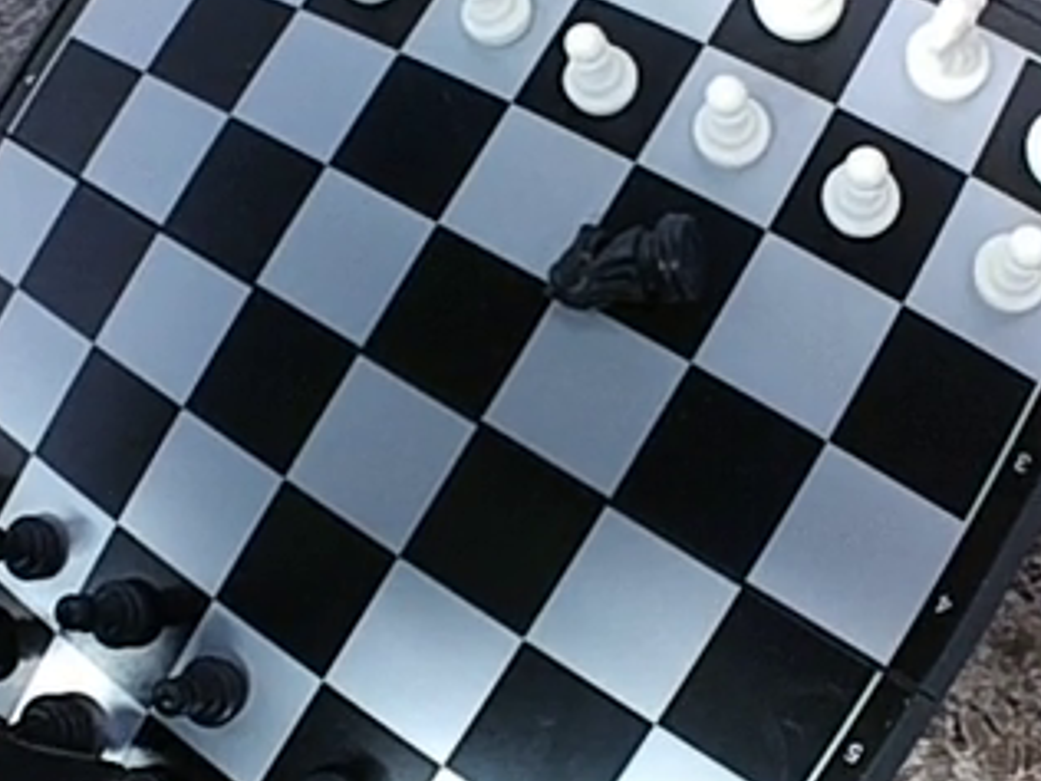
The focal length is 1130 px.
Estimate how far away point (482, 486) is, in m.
0.231
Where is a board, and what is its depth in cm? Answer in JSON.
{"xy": [627, 584], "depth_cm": 21.9}
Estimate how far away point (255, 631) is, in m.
0.241
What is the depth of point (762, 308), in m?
0.220
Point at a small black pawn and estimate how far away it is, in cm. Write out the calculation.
Location: (209, 690)
Endpoints: (165, 680), (244, 700)
Span in pixels = √((244 - 165)² + (700 - 680)²) = 81 px
Physical span ≈ 1.8 cm
Distance from the camera = focal length × physical span / span in pixels = 1130 × 1.8 / 81 = 25.1 cm
